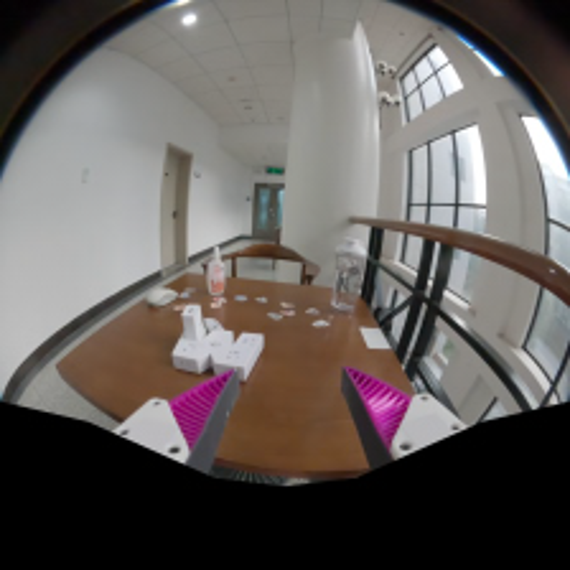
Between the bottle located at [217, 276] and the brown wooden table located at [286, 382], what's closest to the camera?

The brown wooden table

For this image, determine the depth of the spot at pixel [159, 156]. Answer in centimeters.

Approx. 241.9 centimetres

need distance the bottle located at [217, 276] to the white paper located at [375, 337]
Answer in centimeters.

Approx. 47.5 centimetres

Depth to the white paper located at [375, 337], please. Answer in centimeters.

Approx. 50.2 centimetres

